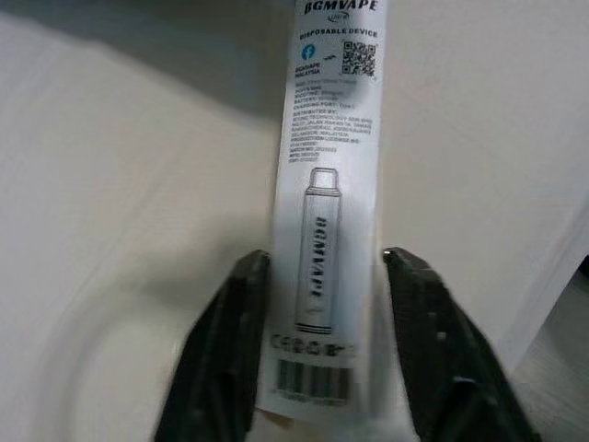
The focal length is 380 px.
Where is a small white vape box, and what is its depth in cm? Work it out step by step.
Location: (329, 211)
Opposite edges: (275, 206), (375, 212)
Size in pixels = √((375 - 275)² + (212 - 206)²) = 100 px
Physical size ≈ 2.9 cm
Distance from the camera = focal length · physical size / size in pixels = 380 · 2.9 / 100 = 11.0 cm
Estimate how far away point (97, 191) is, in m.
0.159
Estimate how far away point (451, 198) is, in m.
0.134
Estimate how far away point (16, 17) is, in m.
0.179
